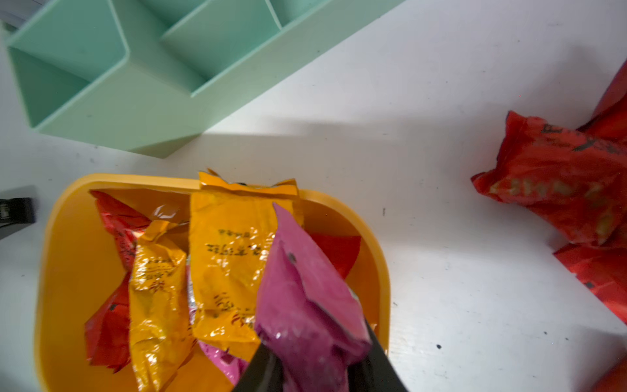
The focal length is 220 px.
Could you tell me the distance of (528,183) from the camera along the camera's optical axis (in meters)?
0.129

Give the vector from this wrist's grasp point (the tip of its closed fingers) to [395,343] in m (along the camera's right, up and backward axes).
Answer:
(0.064, -0.057, -0.076)

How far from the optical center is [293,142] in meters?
0.193

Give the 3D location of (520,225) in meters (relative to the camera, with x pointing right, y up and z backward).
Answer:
(0.149, -0.020, -0.157)

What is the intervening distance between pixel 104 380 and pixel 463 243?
0.283 meters

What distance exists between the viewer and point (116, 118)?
15.1cm

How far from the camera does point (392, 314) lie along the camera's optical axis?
0.173 metres

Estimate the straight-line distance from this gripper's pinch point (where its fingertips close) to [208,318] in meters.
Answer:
0.065

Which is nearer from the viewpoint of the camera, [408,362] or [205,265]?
[205,265]

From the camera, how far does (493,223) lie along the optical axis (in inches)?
6.33

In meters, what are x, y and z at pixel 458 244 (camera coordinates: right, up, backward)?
(0.109, -0.034, -0.165)

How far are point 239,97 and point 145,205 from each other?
0.360ft

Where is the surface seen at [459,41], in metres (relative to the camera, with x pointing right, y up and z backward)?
(0.114, 0.112, -0.170)

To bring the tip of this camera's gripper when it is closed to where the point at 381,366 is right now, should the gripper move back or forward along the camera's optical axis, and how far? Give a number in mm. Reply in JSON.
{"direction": "back", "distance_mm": 32}

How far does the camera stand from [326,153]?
0.614 feet

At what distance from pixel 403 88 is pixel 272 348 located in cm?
18.6

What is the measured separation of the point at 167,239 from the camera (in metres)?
0.154

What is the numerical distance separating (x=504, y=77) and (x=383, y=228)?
13.7 cm

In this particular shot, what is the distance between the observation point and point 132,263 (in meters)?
0.167

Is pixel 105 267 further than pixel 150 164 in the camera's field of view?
No

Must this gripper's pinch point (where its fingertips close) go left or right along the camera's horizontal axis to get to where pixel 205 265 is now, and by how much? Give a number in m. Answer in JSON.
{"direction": "left", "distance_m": 0.060}

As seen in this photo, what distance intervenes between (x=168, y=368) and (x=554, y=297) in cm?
26.7

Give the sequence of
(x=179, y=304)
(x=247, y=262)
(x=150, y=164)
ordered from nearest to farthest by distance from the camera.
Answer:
1. (x=247, y=262)
2. (x=179, y=304)
3. (x=150, y=164)

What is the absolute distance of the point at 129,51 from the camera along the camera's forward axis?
126 mm

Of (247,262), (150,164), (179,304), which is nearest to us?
(247,262)

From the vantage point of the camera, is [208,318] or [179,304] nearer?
[208,318]

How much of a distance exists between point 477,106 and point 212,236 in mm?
203
